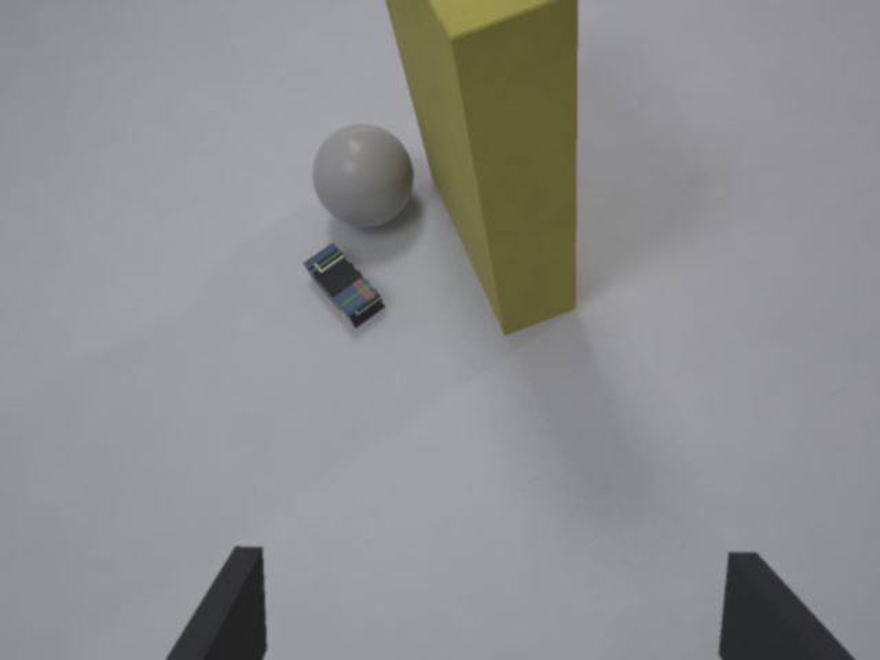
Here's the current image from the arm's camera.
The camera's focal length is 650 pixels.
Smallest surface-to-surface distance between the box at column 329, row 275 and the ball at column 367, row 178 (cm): 1.5
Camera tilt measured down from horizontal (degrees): 58
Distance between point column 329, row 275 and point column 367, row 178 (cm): 6.6
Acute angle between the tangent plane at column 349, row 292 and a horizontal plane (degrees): 0
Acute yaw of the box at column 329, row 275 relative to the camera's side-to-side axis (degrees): 52
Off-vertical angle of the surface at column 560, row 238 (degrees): 0
